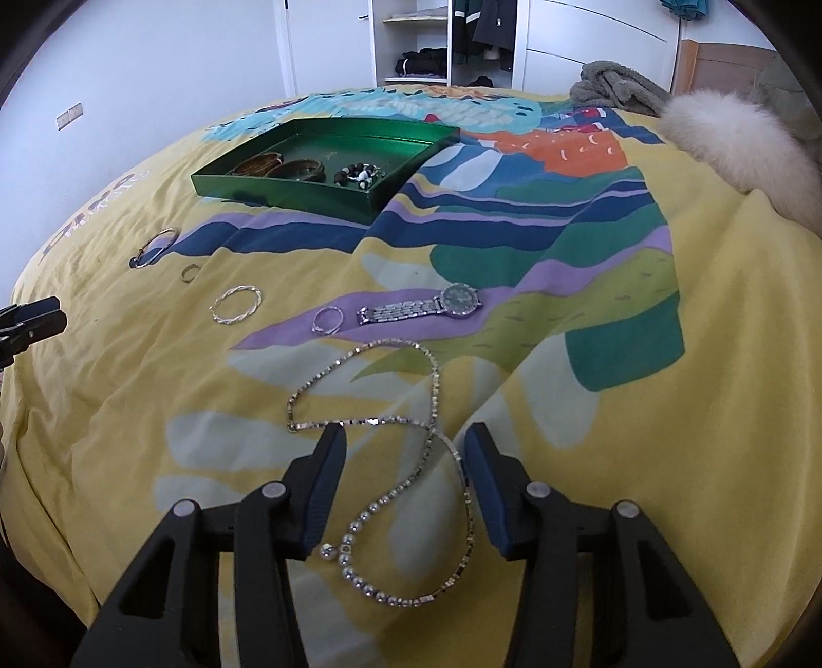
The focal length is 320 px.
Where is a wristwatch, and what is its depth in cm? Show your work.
Location: (458, 300)
Edge pixels: (364, 307), (479, 299)
Apparent size = sqrt((479 - 364)^2 + (307 - 299)^2) = 115 px
True size: about 7.0 cm
Distance from the camera = focal length * true size / apparent size = 320 * 7.0 / 115 = 19.5 cm
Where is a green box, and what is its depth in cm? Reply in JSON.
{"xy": [398, 147], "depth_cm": 36.0}
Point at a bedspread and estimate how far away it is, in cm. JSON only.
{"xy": [640, 351], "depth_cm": 10.2}
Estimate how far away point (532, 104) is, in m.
0.623
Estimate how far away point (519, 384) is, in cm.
12.8
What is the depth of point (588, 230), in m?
0.177
